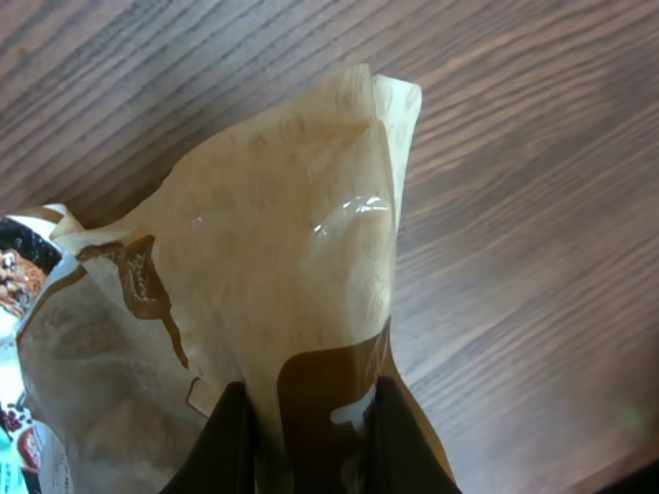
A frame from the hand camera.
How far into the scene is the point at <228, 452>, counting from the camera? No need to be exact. 0.07 m
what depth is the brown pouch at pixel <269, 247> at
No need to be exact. 0.08 m
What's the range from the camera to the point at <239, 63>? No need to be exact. 0.22 m
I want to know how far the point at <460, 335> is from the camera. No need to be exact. 0.31 m
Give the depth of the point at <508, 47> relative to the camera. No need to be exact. 0.25 m
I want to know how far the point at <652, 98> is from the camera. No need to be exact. 0.28 m
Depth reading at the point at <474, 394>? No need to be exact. 0.33 m
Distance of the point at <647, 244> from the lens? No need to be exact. 0.32 m
